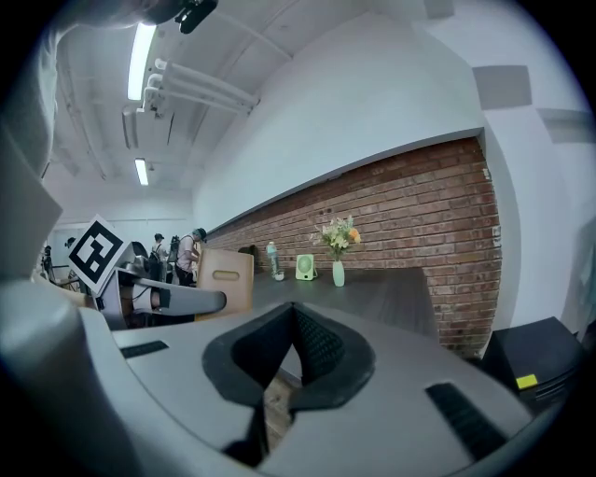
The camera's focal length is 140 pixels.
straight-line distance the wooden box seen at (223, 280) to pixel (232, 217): 1.86 m
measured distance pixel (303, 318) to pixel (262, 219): 1.59 m
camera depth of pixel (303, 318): 0.09 m
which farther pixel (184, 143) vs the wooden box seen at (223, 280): pixel (184, 143)
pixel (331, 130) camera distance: 0.80 m
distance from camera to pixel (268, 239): 1.55 m
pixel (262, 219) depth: 1.59 m
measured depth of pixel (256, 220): 1.68 m
